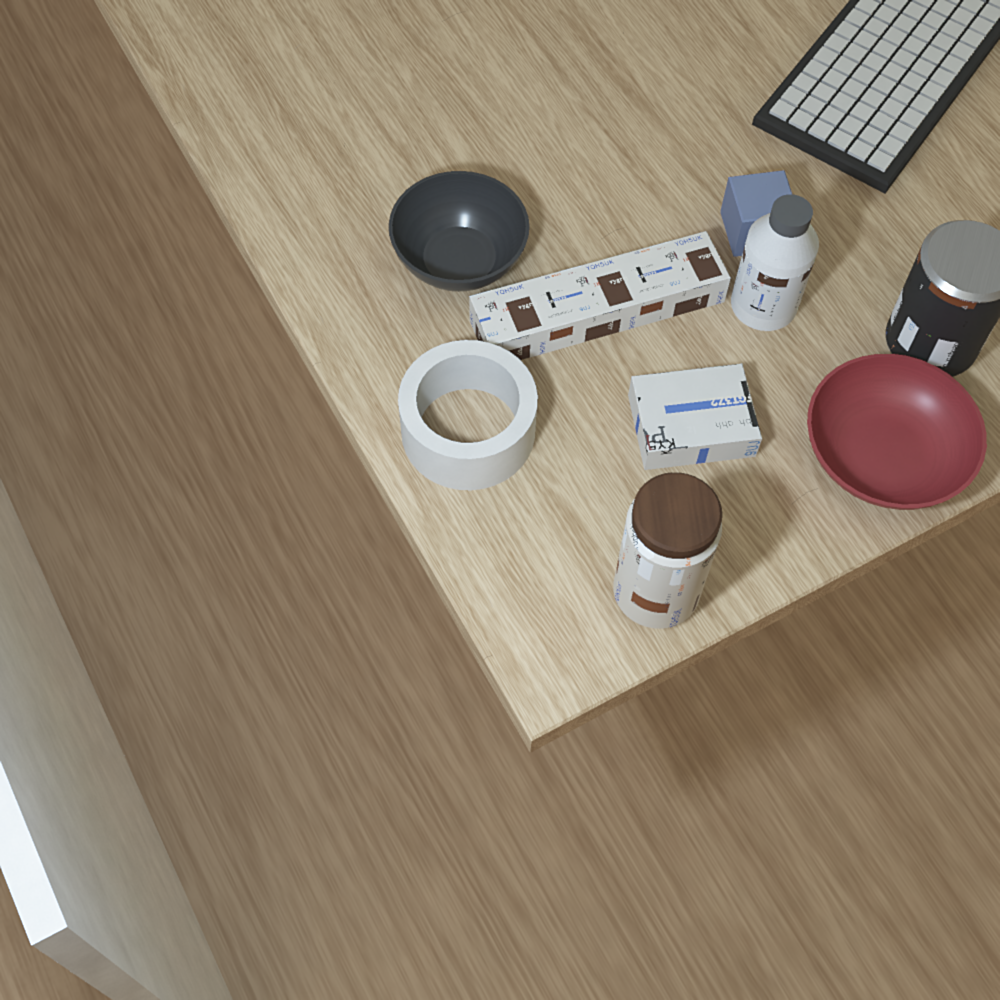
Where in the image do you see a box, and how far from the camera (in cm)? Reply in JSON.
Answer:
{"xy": [601, 297], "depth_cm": 110.6}

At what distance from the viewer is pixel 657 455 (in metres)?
1.056

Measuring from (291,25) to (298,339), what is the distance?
13.31 inches

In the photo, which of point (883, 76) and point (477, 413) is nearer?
point (477, 413)

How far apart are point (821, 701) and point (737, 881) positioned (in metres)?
0.249

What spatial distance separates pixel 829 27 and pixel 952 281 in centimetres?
36.2

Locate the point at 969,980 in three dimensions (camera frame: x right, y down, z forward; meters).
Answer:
(0.525, 0.537, 1.595)

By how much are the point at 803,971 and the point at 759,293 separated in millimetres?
861

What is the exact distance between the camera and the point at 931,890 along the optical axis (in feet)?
5.382

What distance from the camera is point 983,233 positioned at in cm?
104.4

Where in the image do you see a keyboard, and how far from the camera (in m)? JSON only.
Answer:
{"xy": [880, 82], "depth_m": 1.236}

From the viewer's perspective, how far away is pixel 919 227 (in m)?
1.185

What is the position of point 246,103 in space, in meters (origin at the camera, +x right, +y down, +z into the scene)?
(-0.220, -0.344, 1.237)

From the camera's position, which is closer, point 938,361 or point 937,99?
point 938,361

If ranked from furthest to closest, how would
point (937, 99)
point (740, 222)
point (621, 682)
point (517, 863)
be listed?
1. point (517, 863)
2. point (937, 99)
3. point (740, 222)
4. point (621, 682)

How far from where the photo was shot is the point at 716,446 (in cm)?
105.7

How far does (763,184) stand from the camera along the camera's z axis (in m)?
1.144

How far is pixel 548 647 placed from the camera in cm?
100.7

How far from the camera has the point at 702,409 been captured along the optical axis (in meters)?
1.066
